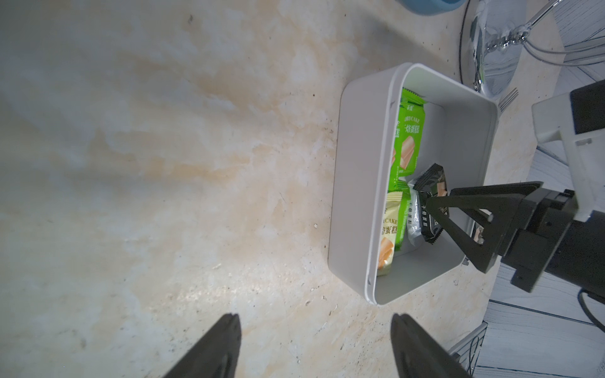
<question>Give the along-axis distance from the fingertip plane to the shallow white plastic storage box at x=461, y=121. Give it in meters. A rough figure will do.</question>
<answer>I'd say 0.20 meters.</answer>
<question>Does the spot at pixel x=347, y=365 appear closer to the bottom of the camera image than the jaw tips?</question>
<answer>Yes.</answer>
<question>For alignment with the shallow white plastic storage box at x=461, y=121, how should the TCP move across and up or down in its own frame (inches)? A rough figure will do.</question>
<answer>Go 7 inches right and 2 inches up.</answer>
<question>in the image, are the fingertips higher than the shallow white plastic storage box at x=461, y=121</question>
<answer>No.</answer>
